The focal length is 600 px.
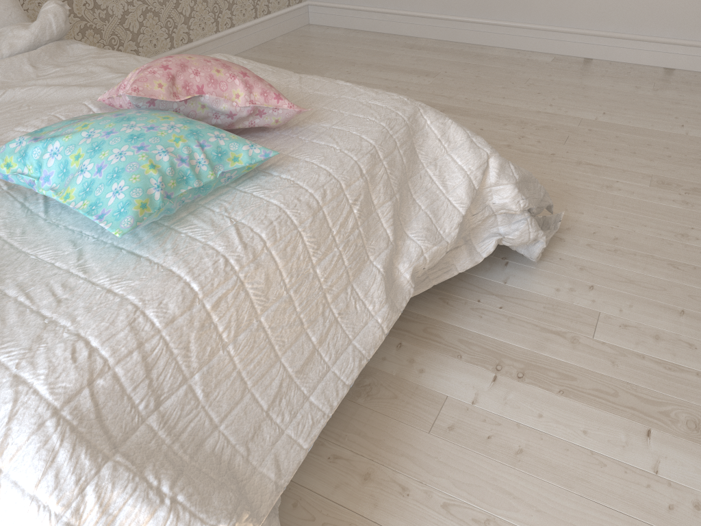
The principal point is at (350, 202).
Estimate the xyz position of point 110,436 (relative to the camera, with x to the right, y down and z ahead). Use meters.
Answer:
(-0.29, 0.28, 0.73)

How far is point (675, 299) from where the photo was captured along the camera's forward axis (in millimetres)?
1605

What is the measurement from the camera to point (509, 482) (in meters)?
1.15

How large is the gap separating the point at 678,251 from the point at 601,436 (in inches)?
31.7

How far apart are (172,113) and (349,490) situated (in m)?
0.78

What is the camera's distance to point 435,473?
1165 millimetres

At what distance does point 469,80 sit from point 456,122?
1713 mm

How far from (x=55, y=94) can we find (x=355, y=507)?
1273 millimetres

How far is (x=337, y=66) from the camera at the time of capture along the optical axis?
3394 mm

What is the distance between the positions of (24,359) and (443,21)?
347 cm

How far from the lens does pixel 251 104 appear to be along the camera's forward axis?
1240 mm

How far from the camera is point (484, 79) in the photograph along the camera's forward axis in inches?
125

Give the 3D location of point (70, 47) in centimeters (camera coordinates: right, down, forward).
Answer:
(-91, -50, 197)

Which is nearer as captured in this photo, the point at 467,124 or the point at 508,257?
the point at 508,257

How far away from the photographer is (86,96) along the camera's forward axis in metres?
1.61

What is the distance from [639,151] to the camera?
7.85 feet

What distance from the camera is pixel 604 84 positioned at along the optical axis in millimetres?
3082

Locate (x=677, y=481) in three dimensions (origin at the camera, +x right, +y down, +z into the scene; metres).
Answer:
(0.62, 0.53, 1.14)

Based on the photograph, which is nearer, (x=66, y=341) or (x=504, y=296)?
(x=66, y=341)

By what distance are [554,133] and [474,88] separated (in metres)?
0.62

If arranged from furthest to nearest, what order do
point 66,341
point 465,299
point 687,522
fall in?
1. point 465,299
2. point 687,522
3. point 66,341

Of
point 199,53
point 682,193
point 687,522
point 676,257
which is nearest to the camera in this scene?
point 687,522

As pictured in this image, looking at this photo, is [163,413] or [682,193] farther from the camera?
[682,193]
